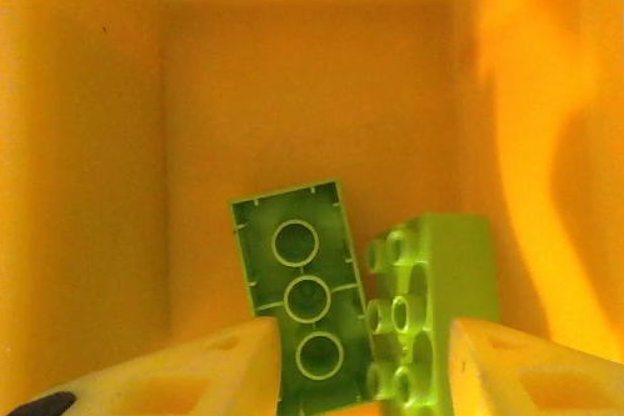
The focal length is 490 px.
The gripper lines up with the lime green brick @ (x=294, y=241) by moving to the left.
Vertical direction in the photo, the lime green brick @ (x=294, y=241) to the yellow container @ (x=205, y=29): up.
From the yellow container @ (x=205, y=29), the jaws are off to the right as seen in the photo.
